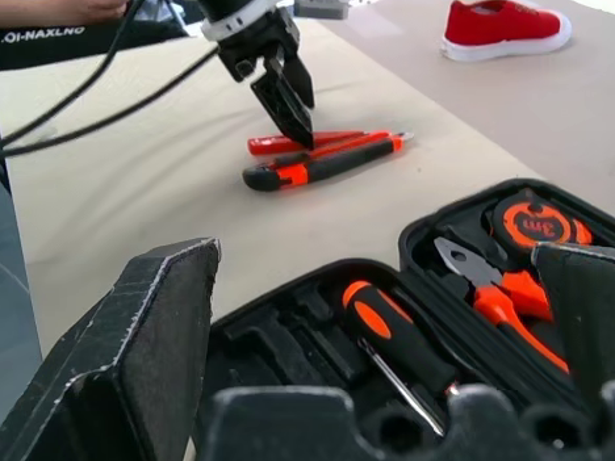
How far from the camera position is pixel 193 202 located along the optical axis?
1.353 ft

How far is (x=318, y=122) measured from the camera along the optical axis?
0.498m

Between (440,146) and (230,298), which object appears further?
(440,146)

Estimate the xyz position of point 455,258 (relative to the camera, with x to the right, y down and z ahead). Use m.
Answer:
(0.093, 0.017, 0.326)

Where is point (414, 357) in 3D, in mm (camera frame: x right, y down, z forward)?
(56, 66, 268)

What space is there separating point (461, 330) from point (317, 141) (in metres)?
0.239

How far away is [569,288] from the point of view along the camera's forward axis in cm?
8.8

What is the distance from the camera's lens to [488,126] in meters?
0.482

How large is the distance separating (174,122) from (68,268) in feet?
0.645

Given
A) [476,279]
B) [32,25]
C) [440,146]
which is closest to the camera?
[476,279]

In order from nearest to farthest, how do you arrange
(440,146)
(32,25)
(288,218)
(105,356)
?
(105,356) < (288,218) < (440,146) < (32,25)

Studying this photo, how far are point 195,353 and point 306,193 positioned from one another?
0.332 meters

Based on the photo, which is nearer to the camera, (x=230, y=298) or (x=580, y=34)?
(x=230, y=298)

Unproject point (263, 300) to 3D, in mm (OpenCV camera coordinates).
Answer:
(-24, 39, 299)

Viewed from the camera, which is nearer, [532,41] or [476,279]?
[476,279]

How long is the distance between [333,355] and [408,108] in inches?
12.32

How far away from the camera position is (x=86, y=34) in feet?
3.155

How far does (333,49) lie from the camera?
638 mm

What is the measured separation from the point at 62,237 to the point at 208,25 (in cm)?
19.1

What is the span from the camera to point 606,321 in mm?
75

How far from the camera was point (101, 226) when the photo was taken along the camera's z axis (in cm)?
39.6

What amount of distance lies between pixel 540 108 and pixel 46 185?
45.4 cm

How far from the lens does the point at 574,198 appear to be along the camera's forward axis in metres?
0.352
